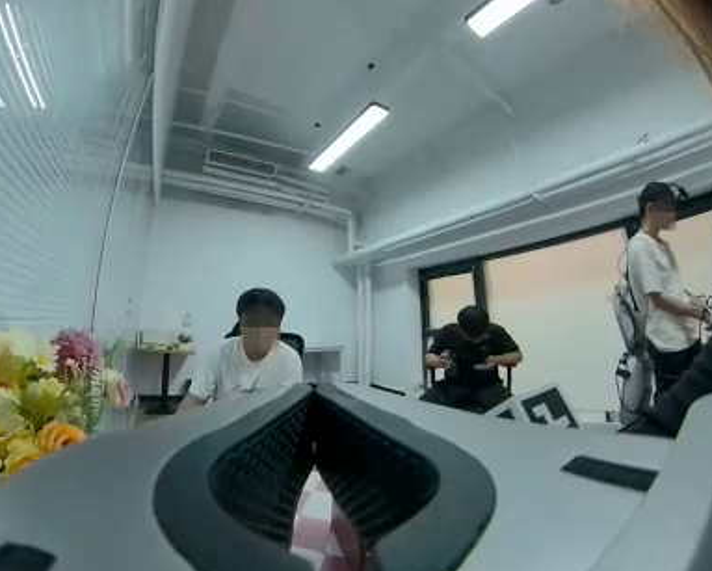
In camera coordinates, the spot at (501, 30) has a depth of 1.7 m.
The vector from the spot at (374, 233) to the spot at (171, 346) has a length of 3.1 m.
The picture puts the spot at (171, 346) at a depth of 2.7 m.
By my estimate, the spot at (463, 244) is 3.3 m from the camera.
